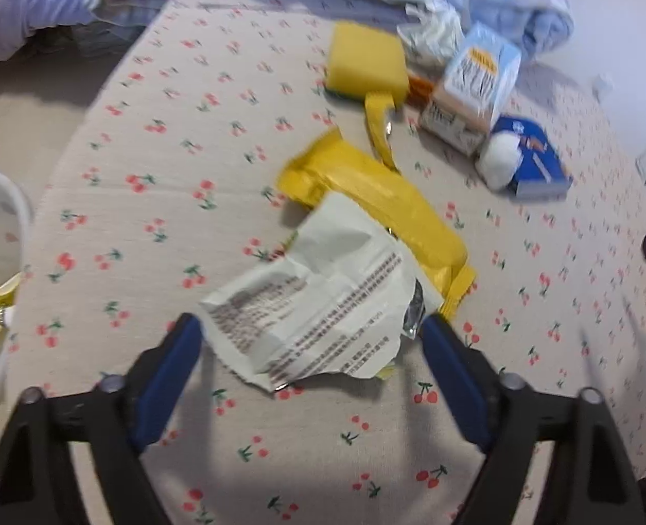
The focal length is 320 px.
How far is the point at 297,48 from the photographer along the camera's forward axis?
232mm

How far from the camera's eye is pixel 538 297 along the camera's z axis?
183 millimetres

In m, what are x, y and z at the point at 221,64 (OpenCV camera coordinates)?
(-0.080, -0.156, 0.206)

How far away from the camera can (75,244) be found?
0.132m

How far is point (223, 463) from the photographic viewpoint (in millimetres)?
113

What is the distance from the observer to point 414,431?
0.135m

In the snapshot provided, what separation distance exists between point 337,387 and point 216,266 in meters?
0.080

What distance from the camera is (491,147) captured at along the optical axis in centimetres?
19.4

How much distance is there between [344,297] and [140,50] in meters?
0.270

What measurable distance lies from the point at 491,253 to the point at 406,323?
0.100 m

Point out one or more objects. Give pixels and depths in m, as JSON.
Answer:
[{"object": "yellow wrapper", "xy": [376, 192], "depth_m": 0.163}, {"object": "cherry-print bed", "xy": [170, 127], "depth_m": 0.173}, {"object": "crumpled white paper", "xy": [319, 295], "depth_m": 0.138}]

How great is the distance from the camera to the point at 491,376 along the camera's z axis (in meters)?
0.078

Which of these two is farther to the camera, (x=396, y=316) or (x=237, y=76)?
(x=237, y=76)

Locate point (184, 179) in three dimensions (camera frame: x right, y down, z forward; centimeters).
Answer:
(-7.8, -4.5, 16.1)

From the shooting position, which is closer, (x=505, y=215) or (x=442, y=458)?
(x=442, y=458)

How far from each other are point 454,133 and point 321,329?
0.162 meters

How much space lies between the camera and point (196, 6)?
23.9 cm

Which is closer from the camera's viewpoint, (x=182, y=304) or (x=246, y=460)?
(x=246, y=460)
